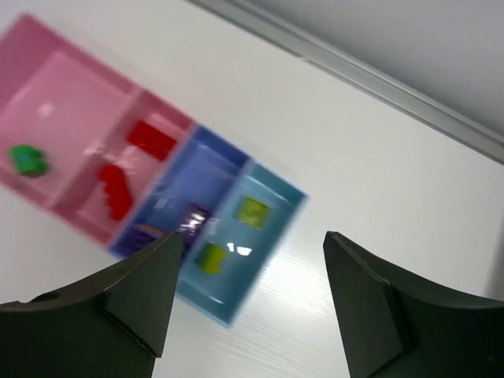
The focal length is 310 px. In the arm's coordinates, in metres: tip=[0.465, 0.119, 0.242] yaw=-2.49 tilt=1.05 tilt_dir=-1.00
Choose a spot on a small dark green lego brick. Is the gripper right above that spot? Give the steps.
Small dark green lego brick: pixel (28, 161)
Where the gripper would land: (226, 246)
Gap right in the picture ≈ -0.228 m
Gap up in the picture ≈ 0.095 m
Picture right, in the arm's axes = (cos(yaw), sin(yaw)) = (cos(-2.49), sin(-2.49)) = (-0.795, -0.606)
Picture up, in the arm's axes = (-sin(yaw), cos(yaw)) = (0.606, -0.795)
Move = gap right × picture right + gap up × picture up = -0.228 × (-0.795, -0.606) + 0.095 × (0.606, -0.795) = (0.239, 0.063) m
Goal = tip + move = (0.465, 0.119) + (0.239, 0.063) = (0.704, 0.182) m
Distance to move = √(0.239² + 0.063²) = 0.247 m
Lined up (within 0.02 m)? 0.247 ≥ 0.02, so no
